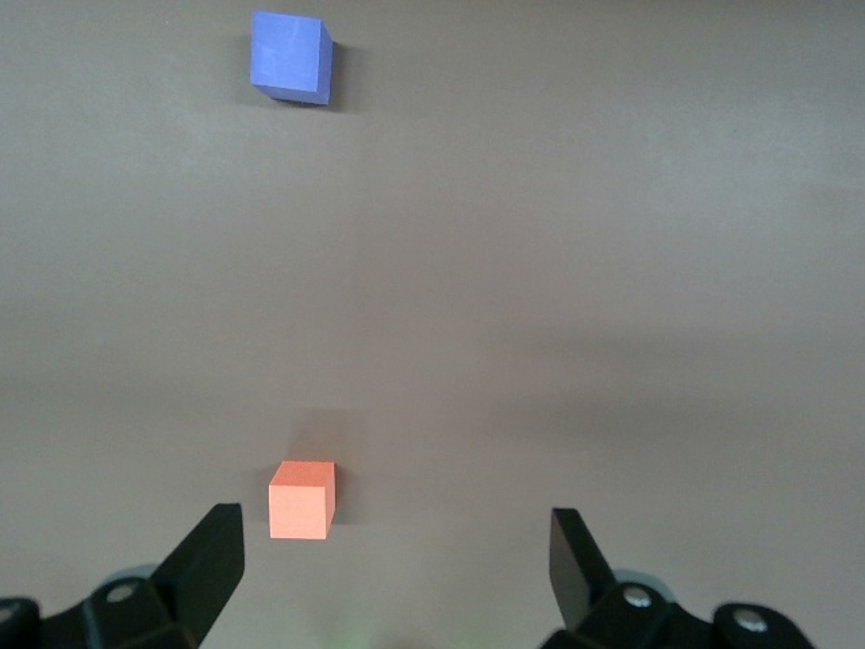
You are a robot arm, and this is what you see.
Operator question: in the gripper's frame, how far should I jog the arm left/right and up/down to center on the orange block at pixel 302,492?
left 12.8 centimeters and down 16.2 centimeters
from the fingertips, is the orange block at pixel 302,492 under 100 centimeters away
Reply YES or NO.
YES
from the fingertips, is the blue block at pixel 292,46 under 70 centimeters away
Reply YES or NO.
YES
